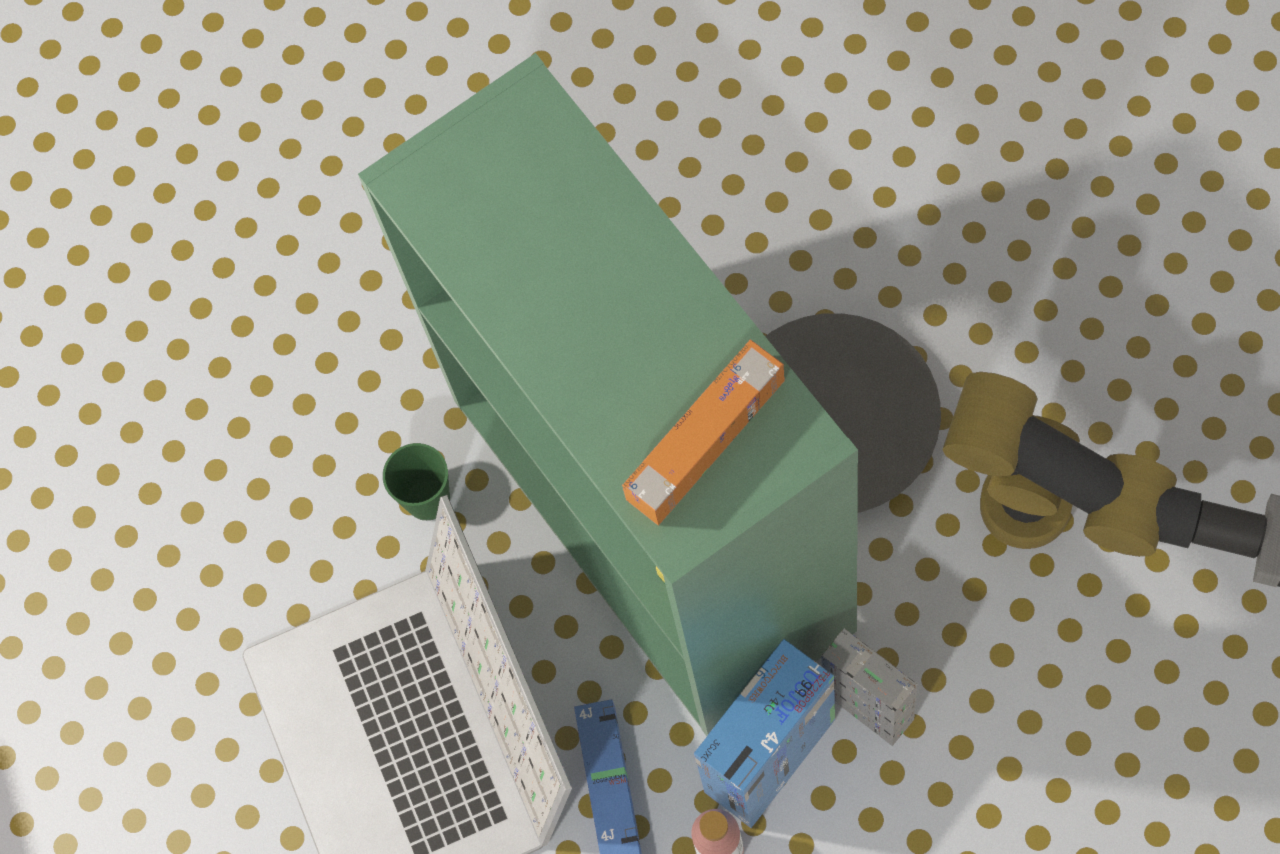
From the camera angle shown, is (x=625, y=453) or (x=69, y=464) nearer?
(x=625, y=453)

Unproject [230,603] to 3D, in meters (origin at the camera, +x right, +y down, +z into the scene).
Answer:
(-0.477, 0.206, 3.007)

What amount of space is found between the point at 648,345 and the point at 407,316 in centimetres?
78.1

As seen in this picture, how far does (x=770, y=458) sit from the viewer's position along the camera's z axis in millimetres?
2341

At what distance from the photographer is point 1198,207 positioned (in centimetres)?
307.8

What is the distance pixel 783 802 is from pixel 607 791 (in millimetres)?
198

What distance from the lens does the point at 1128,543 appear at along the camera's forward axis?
276.3 cm

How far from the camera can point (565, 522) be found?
117.85 inches

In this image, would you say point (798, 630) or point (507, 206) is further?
point (798, 630)

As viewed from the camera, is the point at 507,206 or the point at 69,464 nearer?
the point at 507,206

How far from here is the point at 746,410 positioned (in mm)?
2321

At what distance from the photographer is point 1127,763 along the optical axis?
2.86m

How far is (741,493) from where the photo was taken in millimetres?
2332

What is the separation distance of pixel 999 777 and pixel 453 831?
0.61 meters

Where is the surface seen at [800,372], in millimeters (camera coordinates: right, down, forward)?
(189, -64, 3043)

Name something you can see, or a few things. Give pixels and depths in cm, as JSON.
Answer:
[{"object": "bottle", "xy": [716, 833], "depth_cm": 272.5}, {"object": "cup", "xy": [417, 479], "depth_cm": 303.0}]

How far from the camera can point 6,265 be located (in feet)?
10.41

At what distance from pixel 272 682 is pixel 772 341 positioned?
0.70 m
